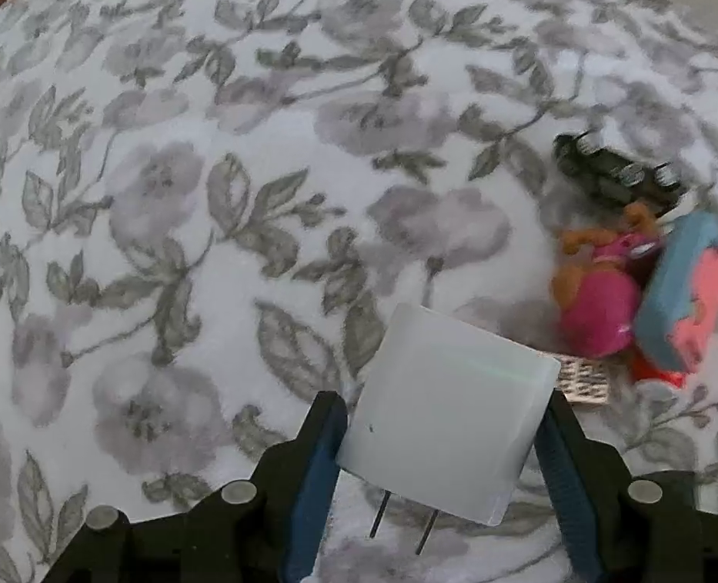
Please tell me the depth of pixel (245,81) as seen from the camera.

10.8 inches

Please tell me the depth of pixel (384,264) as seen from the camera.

8.6 inches

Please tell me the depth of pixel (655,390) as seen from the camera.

7.0 inches

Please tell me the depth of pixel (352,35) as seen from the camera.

11.2 inches

